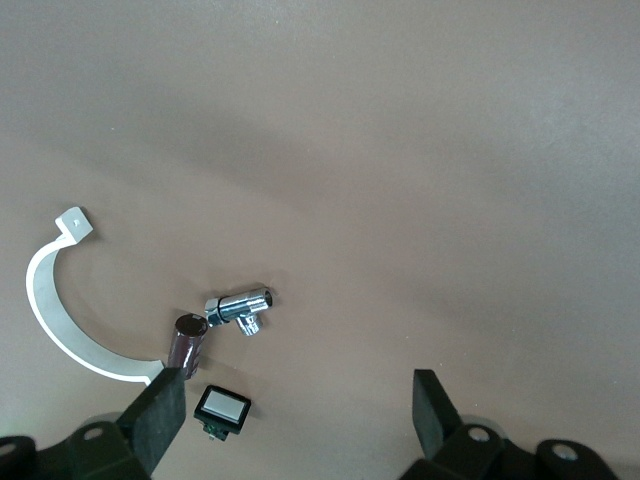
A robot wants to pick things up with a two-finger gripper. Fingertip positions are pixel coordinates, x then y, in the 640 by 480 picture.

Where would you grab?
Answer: [[28, 247], [65, 279]]

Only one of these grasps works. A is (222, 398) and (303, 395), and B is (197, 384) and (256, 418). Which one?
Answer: B

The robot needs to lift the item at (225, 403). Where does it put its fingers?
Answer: [[189, 404], [265, 402]]

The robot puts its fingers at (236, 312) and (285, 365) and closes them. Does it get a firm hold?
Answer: No

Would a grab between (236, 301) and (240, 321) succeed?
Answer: No

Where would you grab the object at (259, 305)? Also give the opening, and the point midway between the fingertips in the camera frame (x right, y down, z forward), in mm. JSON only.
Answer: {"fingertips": [[234, 282], [256, 338]], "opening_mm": 61, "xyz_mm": [-70, 61, 352]}

